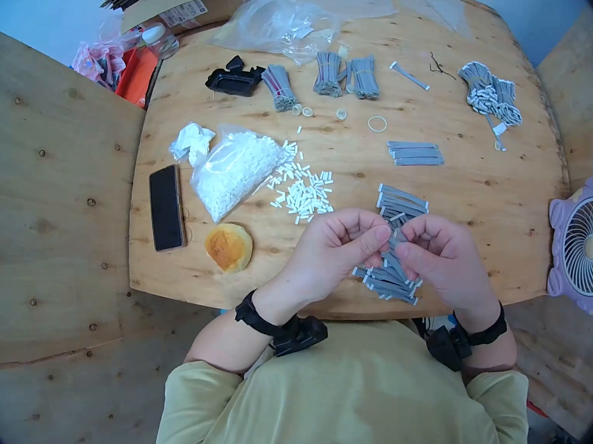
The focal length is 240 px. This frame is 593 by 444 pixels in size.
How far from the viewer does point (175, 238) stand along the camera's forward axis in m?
0.403

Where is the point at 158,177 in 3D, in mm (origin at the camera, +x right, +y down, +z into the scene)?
(-280, -90, 421)

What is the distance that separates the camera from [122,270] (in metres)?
0.427

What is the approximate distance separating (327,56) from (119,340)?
74.2 cm

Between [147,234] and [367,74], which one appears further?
[147,234]

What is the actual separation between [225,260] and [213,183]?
125 mm

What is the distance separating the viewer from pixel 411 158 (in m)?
0.358

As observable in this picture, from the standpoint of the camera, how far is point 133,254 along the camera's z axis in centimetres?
44.2

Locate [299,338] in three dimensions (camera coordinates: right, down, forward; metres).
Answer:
(0.004, 0.133, 0.250)

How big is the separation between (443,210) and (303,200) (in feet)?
0.787

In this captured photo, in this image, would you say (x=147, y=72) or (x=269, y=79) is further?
(x=147, y=72)

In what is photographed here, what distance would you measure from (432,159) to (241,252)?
354 mm

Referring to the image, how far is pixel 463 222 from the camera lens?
339mm

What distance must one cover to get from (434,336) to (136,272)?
0.558m

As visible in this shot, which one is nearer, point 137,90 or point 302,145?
point 302,145

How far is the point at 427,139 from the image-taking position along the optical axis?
14.15 inches

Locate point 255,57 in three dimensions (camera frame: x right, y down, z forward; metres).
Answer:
(-0.084, -0.349, 0.416)

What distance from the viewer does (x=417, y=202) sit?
0.353 m

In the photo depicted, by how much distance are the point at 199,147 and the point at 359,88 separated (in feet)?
1.002

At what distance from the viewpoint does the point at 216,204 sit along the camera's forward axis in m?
0.376

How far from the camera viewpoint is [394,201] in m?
0.358
